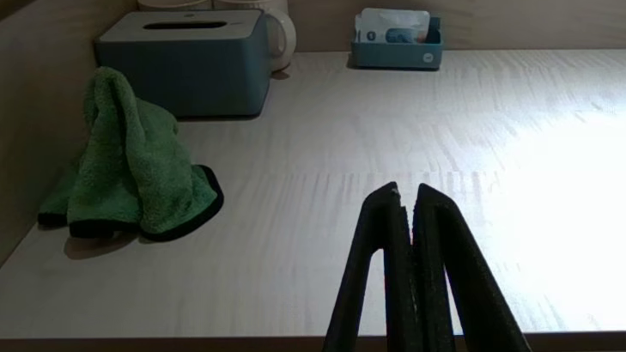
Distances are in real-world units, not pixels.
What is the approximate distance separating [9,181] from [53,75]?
0.382 feet

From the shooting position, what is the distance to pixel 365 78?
71.7 centimetres

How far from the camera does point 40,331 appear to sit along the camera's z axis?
37.4cm

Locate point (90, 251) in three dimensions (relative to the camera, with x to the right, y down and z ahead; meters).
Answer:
(-0.172, 0.059, 0.446)

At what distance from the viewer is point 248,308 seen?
0.381 metres

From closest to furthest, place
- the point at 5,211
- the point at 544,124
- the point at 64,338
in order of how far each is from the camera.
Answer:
the point at 64,338, the point at 5,211, the point at 544,124

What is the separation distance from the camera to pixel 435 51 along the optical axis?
71.4 cm

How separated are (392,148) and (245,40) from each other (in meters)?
0.184

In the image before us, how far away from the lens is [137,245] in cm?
44.9

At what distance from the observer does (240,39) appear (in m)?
0.581

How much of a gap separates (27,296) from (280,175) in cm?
22.6

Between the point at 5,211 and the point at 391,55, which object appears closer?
the point at 5,211

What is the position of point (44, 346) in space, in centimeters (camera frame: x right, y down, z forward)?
(-17.6, 11.2, 37.2)

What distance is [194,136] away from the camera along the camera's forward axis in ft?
1.971

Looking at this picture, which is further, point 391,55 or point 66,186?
point 391,55

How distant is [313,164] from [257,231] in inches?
4.43

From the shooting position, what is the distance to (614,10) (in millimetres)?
747

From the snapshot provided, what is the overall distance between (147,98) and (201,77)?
66 millimetres

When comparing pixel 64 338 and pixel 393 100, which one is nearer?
pixel 64 338

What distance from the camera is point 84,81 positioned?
577 mm

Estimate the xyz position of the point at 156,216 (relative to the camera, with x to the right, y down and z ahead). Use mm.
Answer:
(-121, 33, 449)

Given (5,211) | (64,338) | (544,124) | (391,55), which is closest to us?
(64,338)

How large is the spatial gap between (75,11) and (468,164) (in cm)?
40.2
